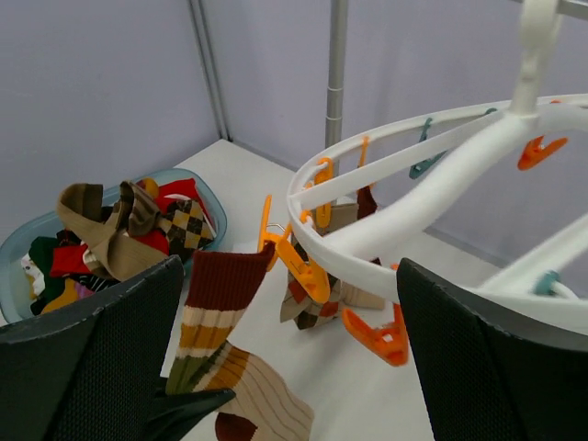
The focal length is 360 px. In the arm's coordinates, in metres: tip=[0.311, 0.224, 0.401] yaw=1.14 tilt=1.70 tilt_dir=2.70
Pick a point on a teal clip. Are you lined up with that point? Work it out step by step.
Teal clip: pixel (549, 277)
Spot straight below the gripper: below the picture
Offset right in the picture ≈ 0.119 m
Offset up in the picture ≈ 0.005 m
Picture right, in the arm's axes = (cos(yaw), sin(yaw)) = (cos(1.14), sin(1.14)) = (0.418, 0.909)
Picture up, in the arm's axes = (-sin(yaw), cos(yaw)) = (-0.909, 0.418)
Move = offset right × picture right + offset up × picture up = 0.119 × (0.418, 0.909) + 0.005 × (-0.909, 0.418) = (0.045, 0.110) m
Target = tip + move = (0.311, 0.224) + (0.045, 0.110) = (0.356, 0.334) m
Length of the move = √(0.045² + 0.110²) = 0.119 m
Lined up (within 0.02 m)? 0.119 ≥ 0.02, so no
